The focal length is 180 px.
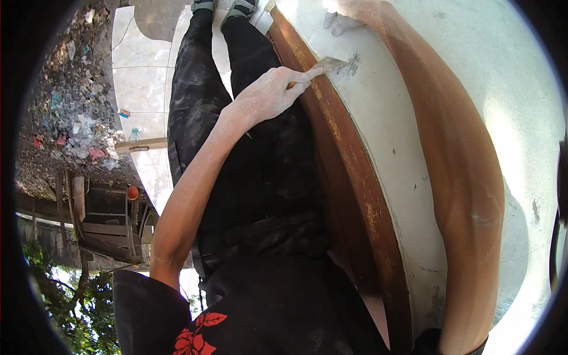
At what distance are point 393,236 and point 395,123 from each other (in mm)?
153

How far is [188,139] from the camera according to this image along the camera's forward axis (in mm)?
293

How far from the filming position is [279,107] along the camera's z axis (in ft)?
0.79

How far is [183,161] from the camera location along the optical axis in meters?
0.29

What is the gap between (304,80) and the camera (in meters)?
0.25

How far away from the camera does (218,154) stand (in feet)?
0.71

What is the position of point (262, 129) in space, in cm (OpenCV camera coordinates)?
(-6.2, -10.0, 34.0)

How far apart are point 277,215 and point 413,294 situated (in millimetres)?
259

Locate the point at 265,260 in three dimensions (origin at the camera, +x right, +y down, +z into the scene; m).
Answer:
(-0.045, 0.123, 0.265)

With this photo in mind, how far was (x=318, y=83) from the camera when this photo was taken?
32.7 cm

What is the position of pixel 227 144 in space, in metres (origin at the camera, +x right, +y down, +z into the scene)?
(-0.085, -0.048, 0.221)

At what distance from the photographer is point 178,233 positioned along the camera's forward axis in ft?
0.67

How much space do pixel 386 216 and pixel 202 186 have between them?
252 millimetres

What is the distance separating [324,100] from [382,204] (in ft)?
0.70

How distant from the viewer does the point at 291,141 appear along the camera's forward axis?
0.37 metres

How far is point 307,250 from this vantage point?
0.31 meters

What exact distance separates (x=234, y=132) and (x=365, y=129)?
0.19m
